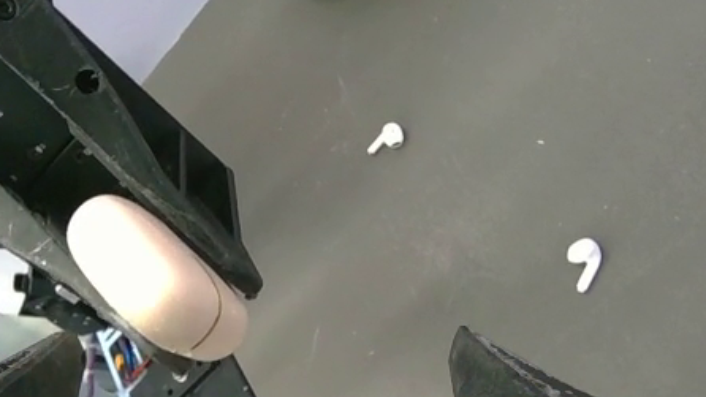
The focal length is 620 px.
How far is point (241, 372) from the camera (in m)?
0.518
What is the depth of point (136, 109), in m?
0.214
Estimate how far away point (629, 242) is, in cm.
36.7
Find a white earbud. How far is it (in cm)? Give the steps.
Pixel: (586, 252)
Endpoints: (580, 239), (592, 280)
Apparent size = sqrt((592 - 580)^2 + (280 - 239)^2) = 43 px
True size: about 2.6 cm
Depth = focal length * true size / apparent size = 620 * 2.6 / 43 = 37.5 cm
